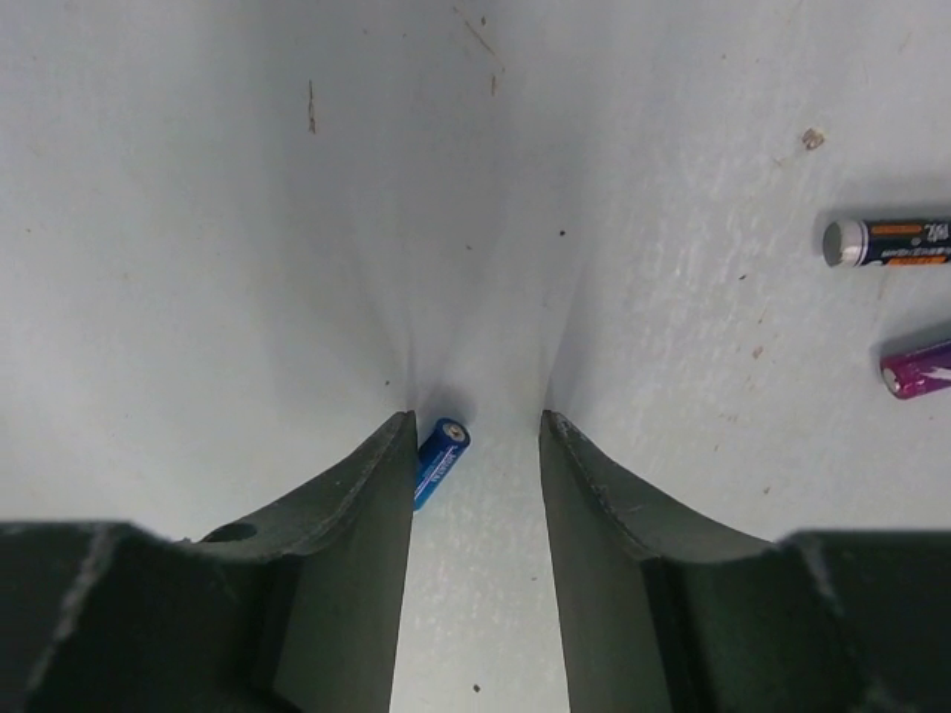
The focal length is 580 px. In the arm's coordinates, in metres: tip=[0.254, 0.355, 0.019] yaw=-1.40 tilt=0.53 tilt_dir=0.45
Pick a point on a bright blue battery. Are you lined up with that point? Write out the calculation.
Bright blue battery: pixel (448, 444)
Where the gripper would land: (479, 419)
Offset right in the image ≈ -0.008 m
Offset up in the image ≈ -0.005 m
Image right, in the arm's axes = (cos(yaw), sin(yaw)) = (cos(-1.40), sin(-1.40)) = (0.170, -0.985)
Image up, in the arm's axes = (-sin(yaw), cos(yaw)) = (0.985, 0.170)
Move = offset right · image right + offset up · image up = -0.008 · (0.170, -0.985) + (-0.005) · (0.985, 0.170) = (-0.006, 0.007) m
Target = tip + move = (0.254, 0.355) + (-0.006, 0.007) = (0.248, 0.362) m
Length of the move = √((-0.006)² + 0.007²) = 0.009 m
Lined up (within 0.02 m)? 0.009 < 0.02, so yes
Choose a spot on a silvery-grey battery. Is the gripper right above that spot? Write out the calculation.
Silvery-grey battery: pixel (853, 244)
Where the gripper would land: (479, 419)
Offset right in the image ≈ 0.078 m
Offset up in the image ≈ 0.051 m
Image right, in the arm's axes = (cos(yaw), sin(yaw)) = (cos(-1.40), sin(-1.40)) = (0.170, -0.985)
Image up, in the arm's axes = (-sin(yaw), cos(yaw)) = (0.985, 0.170)
Move = offset right · image right + offset up · image up = 0.078 · (0.170, -0.985) + 0.051 · (0.985, 0.170) = (0.063, -0.068) m
Target = tip + move = (0.254, 0.355) + (0.063, -0.068) = (0.317, 0.287) m
Length of the move = √(0.063² + (-0.068)²) = 0.093 m
Lined up (within 0.02 m)? 0.093 ≥ 0.02, so no
